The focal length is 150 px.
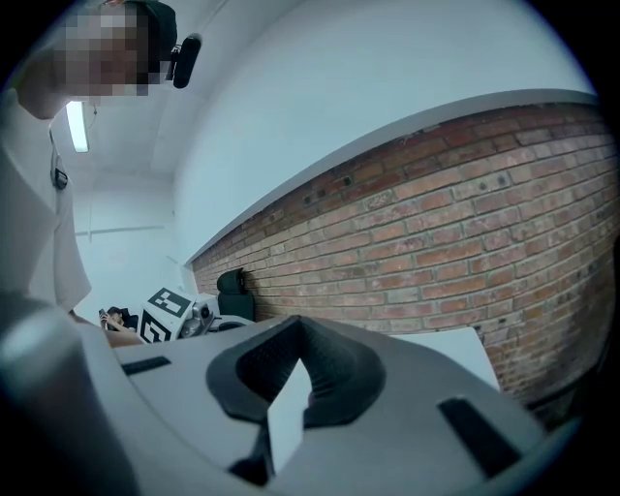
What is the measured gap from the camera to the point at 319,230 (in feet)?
2.04

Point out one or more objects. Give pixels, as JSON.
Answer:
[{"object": "marker cube", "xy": [166, 313]}]

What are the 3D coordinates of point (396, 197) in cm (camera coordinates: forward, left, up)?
(43.6, -30.2, 16.7)

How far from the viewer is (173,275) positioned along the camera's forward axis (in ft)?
5.91

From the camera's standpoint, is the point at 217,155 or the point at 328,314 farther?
the point at 217,155

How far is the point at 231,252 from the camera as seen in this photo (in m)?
1.10

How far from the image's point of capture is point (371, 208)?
48.9 centimetres

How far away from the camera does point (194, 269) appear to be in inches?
75.98

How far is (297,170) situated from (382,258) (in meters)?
0.43

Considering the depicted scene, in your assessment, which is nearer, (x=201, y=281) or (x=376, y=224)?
(x=376, y=224)

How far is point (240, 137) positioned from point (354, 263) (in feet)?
2.92

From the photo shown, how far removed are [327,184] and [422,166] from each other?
35.6 centimetres

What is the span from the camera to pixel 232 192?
0.74m

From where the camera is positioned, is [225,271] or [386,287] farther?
[225,271]

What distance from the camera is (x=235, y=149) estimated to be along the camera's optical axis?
27.81 inches

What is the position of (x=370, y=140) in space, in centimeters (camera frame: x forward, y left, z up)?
(37.1, -19.4, 32.4)

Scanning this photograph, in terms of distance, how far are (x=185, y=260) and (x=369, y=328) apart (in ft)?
7.30

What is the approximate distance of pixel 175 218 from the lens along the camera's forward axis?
1914 millimetres
